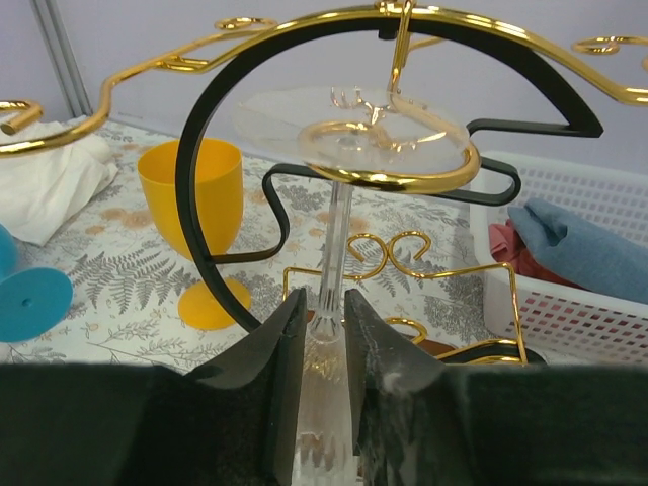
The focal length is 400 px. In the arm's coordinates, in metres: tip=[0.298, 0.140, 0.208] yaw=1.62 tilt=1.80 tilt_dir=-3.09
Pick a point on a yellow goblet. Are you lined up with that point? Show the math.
Yellow goblet: pixel (228, 196)
Where the gripper would land if it went straight down: (325, 297)
Offset right in the image ≈ -0.077 m
Offset up in the image ≈ 0.168 m
Image right, in the arm's axes = (cos(yaw), sin(yaw)) = (cos(1.62), sin(1.62)) = (-0.049, 0.999)
Image up, in the arm's axes = (-sin(yaw), cos(yaw)) = (-0.999, -0.049)
Move = offset right · image right + offset up · image up = -0.077 · (-0.049, 0.999) + 0.168 · (-0.999, -0.049) = (-0.164, -0.085) m
New position = tip + move = (0.298, 0.140) + (-0.164, -0.085) = (0.134, 0.055) m
Distance to move = √((-0.164)² + (-0.085)²) = 0.185 m
Lined up (within 0.02 m)? 0.185 ≥ 0.02, so no
